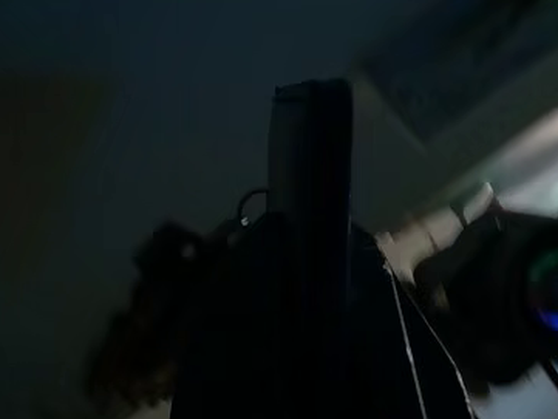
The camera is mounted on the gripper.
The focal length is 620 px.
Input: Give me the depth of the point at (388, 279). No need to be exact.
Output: 0.09 m
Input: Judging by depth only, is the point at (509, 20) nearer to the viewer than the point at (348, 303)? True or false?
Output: False
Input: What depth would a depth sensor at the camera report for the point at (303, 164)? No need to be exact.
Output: 0.08 m
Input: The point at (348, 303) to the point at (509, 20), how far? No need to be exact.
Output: 0.22 m
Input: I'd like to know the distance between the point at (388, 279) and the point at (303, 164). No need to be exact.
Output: 0.02 m
